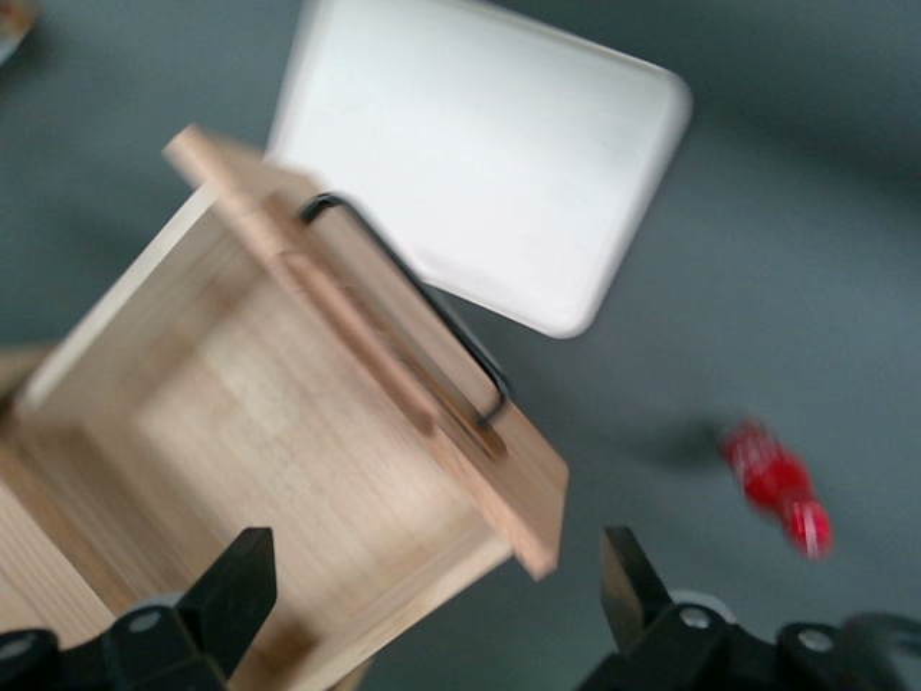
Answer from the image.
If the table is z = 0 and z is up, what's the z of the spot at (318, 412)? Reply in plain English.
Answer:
Its height is 215 mm.
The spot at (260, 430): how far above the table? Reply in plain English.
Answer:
It's 216 mm up.
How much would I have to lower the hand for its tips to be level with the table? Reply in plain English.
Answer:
The drop is 435 mm.
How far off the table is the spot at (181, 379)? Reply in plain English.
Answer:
Its height is 220 mm.
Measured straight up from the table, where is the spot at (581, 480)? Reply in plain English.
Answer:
Its height is 0 mm.
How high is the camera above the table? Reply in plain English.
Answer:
The camera is at 574 mm.
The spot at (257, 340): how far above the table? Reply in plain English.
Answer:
It's 216 mm up.
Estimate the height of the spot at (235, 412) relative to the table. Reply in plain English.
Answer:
Its height is 217 mm.
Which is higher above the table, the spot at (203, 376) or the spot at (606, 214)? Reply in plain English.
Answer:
The spot at (203, 376) is higher.
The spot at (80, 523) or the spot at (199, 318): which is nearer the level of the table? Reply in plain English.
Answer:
The spot at (199, 318) is lower.
